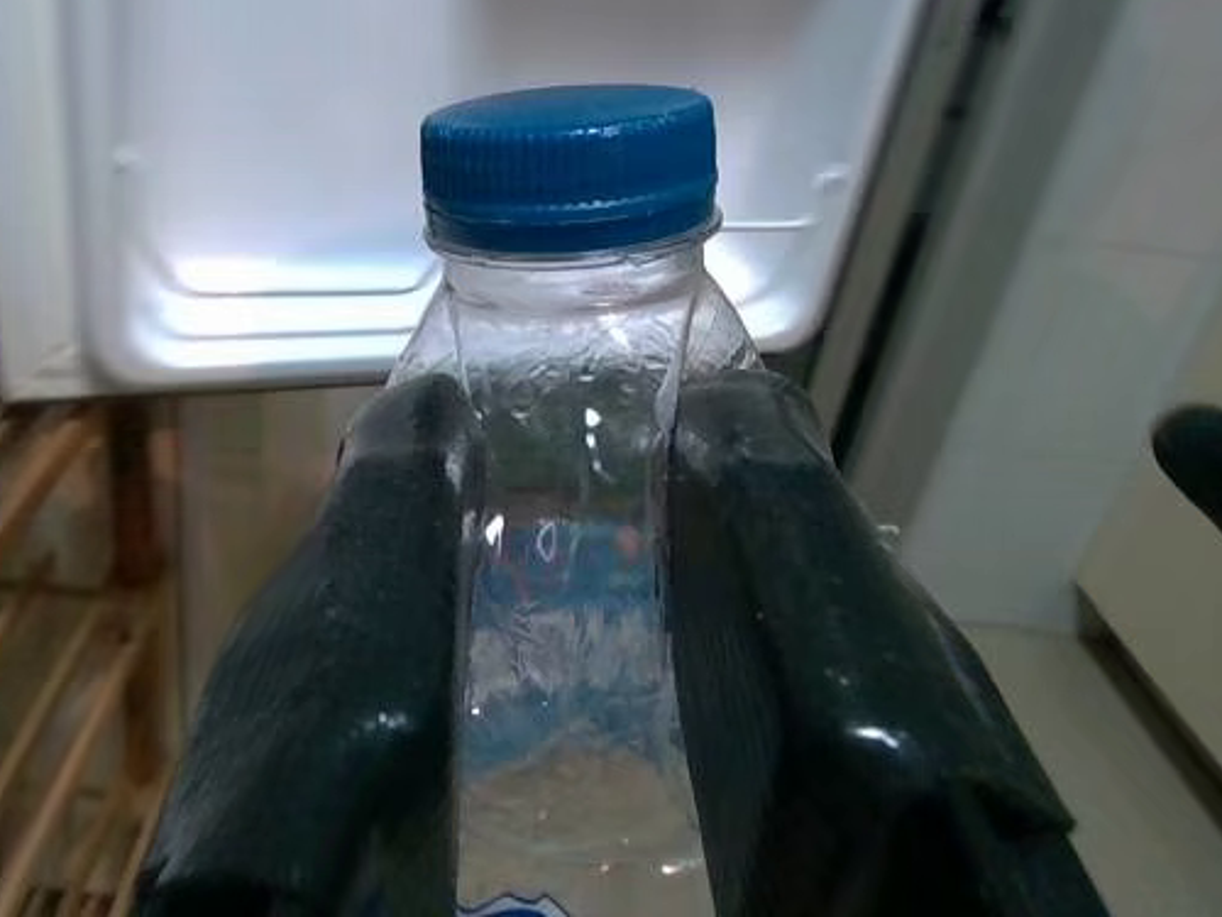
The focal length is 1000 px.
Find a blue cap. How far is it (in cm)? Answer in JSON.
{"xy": [568, 167], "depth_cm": 8.4}
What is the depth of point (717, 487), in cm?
7.5
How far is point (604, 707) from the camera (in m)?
0.10
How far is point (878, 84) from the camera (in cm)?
40.9
